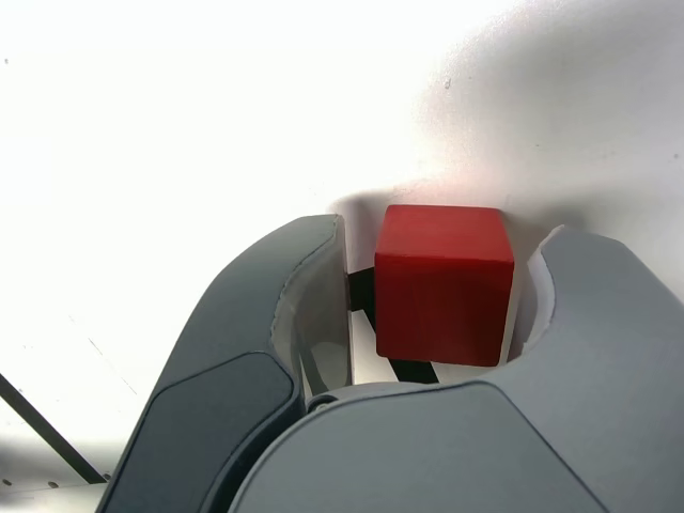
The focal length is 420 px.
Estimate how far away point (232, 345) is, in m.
0.078
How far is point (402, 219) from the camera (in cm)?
14.3
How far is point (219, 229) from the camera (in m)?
0.179
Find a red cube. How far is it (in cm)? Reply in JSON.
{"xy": [444, 289], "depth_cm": 12.2}
